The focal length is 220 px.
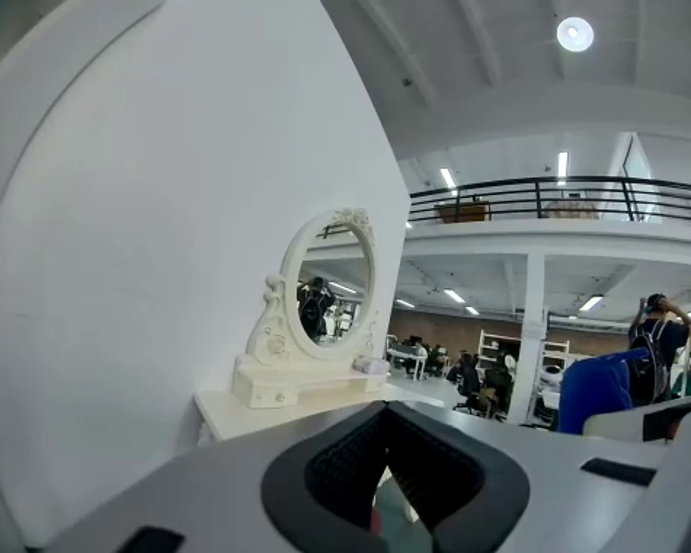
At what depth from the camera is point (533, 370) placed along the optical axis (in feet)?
5.55

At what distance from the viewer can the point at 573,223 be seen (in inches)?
67.91

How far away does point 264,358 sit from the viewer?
0.70 metres

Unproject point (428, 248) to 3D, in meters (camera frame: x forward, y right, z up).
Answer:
(3.114, 1.227, 0.441)

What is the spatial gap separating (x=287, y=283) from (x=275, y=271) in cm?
5.7

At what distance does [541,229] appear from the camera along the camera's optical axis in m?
1.99

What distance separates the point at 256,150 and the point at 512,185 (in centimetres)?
354.5

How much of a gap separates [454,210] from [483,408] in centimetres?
311.1

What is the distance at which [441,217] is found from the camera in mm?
3178

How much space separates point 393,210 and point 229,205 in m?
0.96

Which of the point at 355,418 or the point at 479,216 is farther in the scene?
the point at 479,216

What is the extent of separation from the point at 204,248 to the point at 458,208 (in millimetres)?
3446

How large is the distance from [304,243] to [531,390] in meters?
2.62

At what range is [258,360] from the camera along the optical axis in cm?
68.2

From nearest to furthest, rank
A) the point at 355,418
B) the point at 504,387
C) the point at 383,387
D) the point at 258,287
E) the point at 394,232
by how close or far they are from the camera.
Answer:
the point at 355,418 → the point at 258,287 → the point at 383,387 → the point at 394,232 → the point at 504,387

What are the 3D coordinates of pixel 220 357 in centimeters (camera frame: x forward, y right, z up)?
(60.2, -37.8, -23.1)

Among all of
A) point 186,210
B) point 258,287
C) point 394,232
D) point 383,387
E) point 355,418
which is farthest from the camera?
point 394,232

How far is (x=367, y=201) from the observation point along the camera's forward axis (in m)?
1.10

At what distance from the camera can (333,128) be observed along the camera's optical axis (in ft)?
2.96

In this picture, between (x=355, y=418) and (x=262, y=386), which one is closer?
(x=355, y=418)

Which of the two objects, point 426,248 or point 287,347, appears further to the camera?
point 426,248

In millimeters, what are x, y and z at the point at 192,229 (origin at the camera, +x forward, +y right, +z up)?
(549, -414, 130)

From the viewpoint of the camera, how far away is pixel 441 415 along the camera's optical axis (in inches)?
3.13
